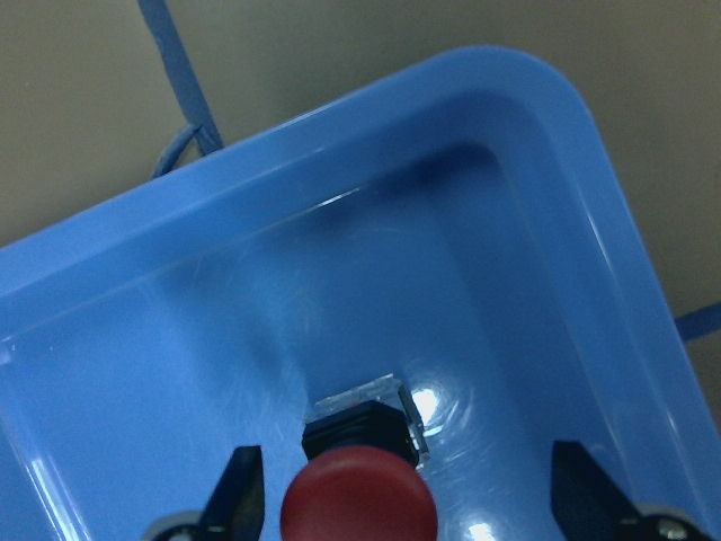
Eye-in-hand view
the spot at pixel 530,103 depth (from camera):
16.8cm
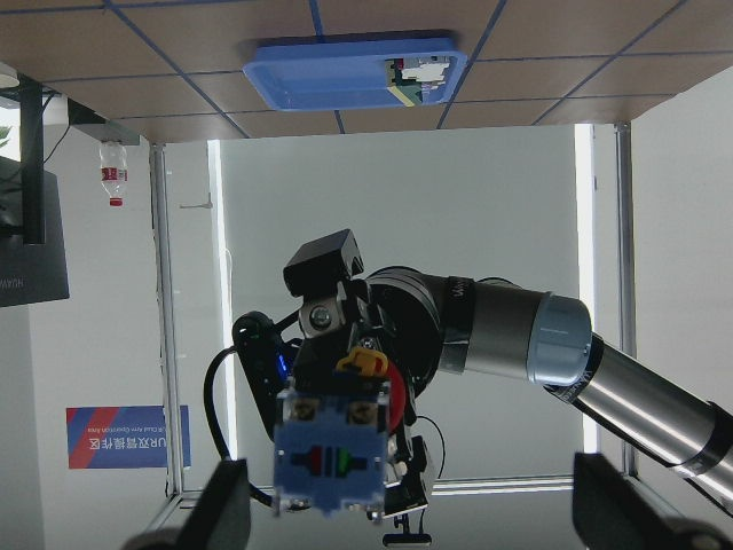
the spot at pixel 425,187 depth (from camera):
231.4cm
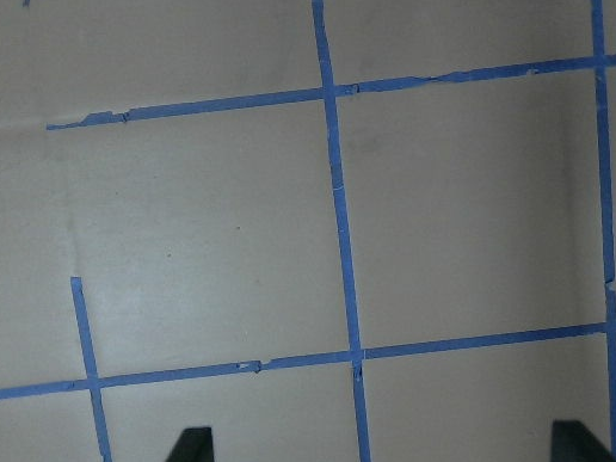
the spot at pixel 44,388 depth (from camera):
53.4cm
